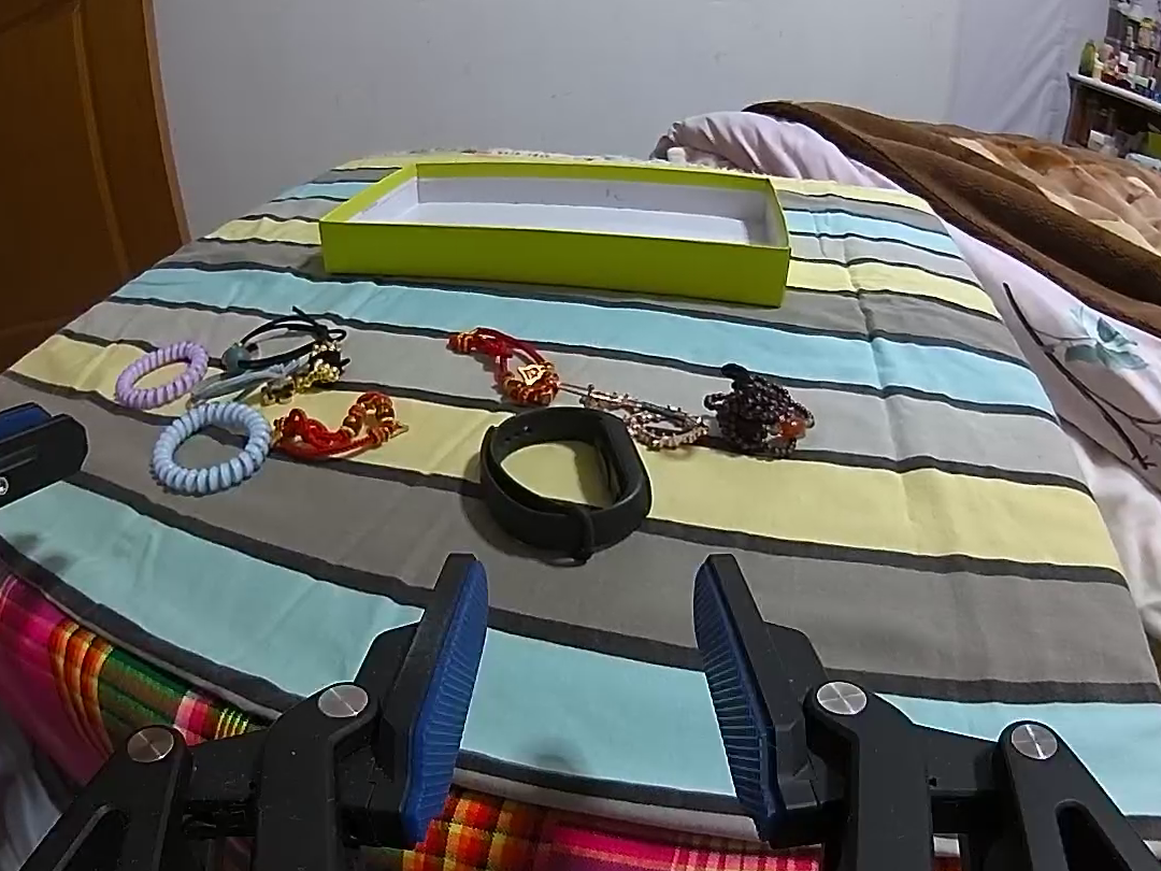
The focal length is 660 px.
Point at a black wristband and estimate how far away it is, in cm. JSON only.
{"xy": [563, 528], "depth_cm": 20.2}
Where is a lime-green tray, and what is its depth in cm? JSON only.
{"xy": [671, 212], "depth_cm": 47.5}
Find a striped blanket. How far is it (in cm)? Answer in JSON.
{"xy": [933, 538], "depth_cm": 20.6}
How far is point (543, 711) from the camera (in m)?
0.16
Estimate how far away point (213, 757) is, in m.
0.07
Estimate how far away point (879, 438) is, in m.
0.26
